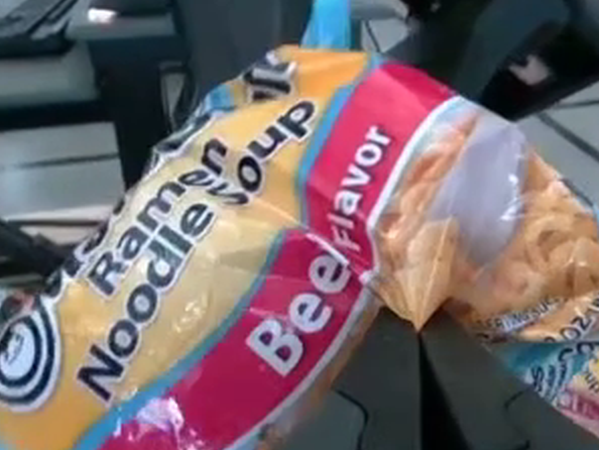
<question>Seen from the camera, which is farther off, pixel (11, 396) or pixel (69, 79)?</question>
<answer>Pixel (69, 79)</answer>
<question>What is the depth value of pixel (452, 317)? (Unit: millimetres) No need to be exact.</question>
<answer>103 mm</answer>
<question>How much farther from the viewer is pixel (331, 315) than pixel (406, 340)? (Unit: millimetres) No need to be exact.</question>
<answer>23 mm</answer>
<question>Pixel (95, 23) is how far from the camera? (Unit: millimetres) No need to be exact.</question>
<answer>918 mm</answer>
<question>I'm wondering how far pixel (11, 396) is from pixel (95, 23). (Unit: millimetres) No need to be exact.</question>
<answer>884 mm</answer>
